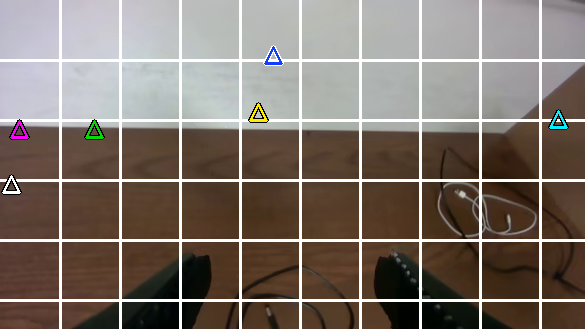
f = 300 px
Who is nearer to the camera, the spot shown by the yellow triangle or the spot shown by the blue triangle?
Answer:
The spot shown by the blue triangle is the nearer one.
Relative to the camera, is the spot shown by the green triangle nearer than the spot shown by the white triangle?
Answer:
No.
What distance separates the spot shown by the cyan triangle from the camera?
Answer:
Around 30.5 in.
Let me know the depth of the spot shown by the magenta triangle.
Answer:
Around 21.2 in.
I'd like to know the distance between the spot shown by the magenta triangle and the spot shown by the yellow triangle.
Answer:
The distance is about 17.3 in.
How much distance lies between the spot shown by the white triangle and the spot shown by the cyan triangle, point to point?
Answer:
Best guess: 47.4 in.
